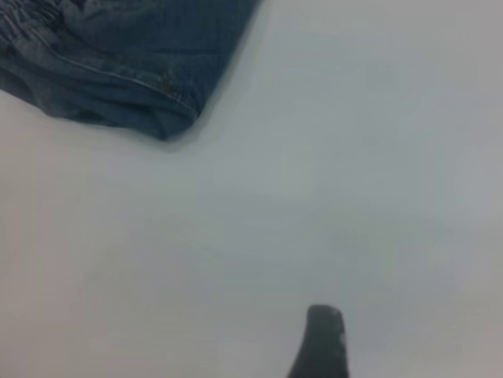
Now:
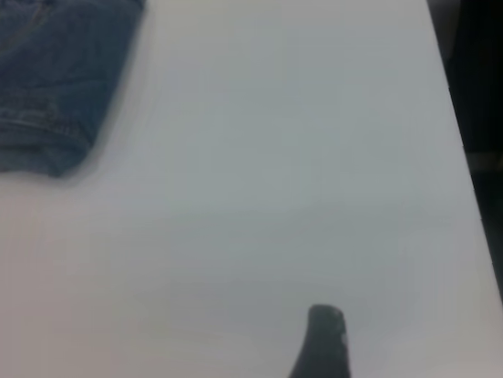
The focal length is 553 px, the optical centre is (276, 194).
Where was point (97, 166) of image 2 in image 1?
[200, 136]
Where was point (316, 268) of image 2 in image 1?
[397, 274]
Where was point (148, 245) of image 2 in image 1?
[237, 219]
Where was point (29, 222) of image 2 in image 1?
[131, 177]
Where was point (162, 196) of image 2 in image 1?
[257, 175]
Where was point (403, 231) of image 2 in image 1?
[491, 254]
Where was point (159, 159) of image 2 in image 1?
[258, 139]
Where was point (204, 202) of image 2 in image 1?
[296, 188]
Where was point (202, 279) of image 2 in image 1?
[284, 262]
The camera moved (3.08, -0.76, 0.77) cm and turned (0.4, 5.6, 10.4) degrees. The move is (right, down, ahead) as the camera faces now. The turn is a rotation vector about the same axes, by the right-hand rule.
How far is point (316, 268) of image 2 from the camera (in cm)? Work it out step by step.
Match in image 1: (397, 274)
Lens distortion: small
Corrected for the turn = (397, 274) rotated by (-0.4, -5.6, -10.4) degrees = (354, 259)
Disparity in x = 354 - 316 = 38 px
Pixels from centre = 354 - 276 = 78 px
Depth = (focal length * move right - pixels from centre * move ahead) / disparity = (553 * 3.08 - 78 * 0.77) / 38 = (1703.24 - 60.06) / 38 = 1643.18 / 38 = 43.2 cm
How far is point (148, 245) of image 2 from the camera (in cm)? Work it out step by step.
Match in image 1: (237, 219)
Lens distortion: small
Corrected for the turn = (237, 219) rotated by (-0.4, -5.6, -10.4) degrees = (188, 235)
Disparity in x = 188 - 148 = 40 px
Pixels from centre = 188 - 276 = -88 px
Depth = (focal length * move right - pixels from centre * move ahead) / disparity = (553 * 3.08 - (-88) * 0.77) / 40 = (1703.24 - (-67.76)) / 40 = 1771 / 40 = 44.3 cm
